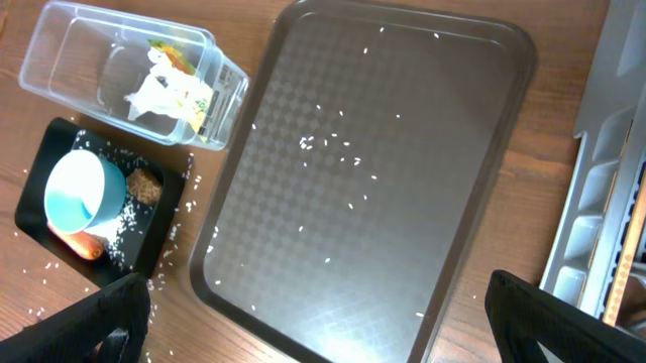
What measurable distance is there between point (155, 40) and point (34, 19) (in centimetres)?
43.2

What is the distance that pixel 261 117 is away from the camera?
1.389 feet

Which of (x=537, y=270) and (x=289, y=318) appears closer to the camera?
(x=537, y=270)

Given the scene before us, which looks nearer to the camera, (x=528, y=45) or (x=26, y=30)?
(x=528, y=45)

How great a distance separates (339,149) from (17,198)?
60.6cm

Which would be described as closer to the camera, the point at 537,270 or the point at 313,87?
the point at 537,270

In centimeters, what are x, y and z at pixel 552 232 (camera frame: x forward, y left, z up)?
(30.2, -21.6, -4.9)

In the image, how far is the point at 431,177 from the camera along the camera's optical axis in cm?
34.2

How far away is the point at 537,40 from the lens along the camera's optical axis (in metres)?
0.326

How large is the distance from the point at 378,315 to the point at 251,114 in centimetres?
28.4

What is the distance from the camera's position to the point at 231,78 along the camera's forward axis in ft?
1.318

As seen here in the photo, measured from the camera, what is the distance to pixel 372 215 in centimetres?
35.8

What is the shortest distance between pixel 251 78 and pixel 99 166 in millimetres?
256

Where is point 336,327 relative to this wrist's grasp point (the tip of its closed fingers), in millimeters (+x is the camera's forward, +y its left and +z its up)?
(263, -18, -127)

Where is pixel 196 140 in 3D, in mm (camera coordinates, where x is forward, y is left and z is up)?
(384, 145, 46)

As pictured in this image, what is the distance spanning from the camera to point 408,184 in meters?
0.350

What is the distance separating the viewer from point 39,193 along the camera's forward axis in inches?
20.80

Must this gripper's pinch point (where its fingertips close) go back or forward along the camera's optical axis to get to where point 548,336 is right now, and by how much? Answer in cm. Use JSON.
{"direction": "back", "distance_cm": 2.3}

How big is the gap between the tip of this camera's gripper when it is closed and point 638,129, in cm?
24.4

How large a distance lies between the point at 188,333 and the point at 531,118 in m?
0.473

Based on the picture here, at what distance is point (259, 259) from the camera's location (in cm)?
40.0

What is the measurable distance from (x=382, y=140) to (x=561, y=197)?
179 millimetres

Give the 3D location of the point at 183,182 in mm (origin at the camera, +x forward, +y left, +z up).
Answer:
(455, 190, -3)

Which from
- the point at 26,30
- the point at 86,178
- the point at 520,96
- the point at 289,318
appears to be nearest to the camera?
the point at 520,96

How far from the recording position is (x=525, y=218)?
311 millimetres

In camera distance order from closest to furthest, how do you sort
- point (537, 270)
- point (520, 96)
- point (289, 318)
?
1. point (537, 270)
2. point (520, 96)
3. point (289, 318)

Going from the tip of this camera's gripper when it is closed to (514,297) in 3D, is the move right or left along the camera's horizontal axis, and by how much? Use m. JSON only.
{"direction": "right", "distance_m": 0.049}
